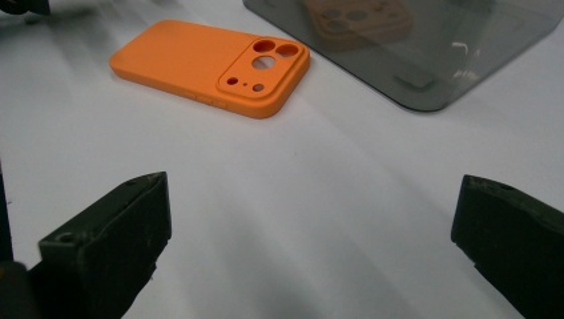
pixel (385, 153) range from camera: 0.162 m.
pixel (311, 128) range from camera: 0.179 m.
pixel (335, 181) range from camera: 0.155 m.
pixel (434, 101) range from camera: 0.180 m.
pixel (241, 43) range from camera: 0.223 m.
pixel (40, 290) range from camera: 0.051 m.
